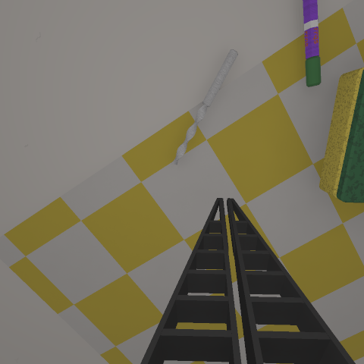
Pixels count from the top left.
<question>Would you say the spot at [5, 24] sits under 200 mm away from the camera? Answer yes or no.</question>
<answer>Yes</answer>
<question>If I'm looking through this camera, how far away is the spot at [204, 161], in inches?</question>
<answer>5 in</answer>
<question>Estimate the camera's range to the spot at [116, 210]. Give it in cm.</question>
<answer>15 cm</answer>
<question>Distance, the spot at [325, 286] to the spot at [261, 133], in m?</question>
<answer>0.13 m</answer>
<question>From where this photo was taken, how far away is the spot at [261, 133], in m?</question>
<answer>0.13 m</answer>
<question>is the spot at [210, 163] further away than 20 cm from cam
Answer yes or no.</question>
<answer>No</answer>
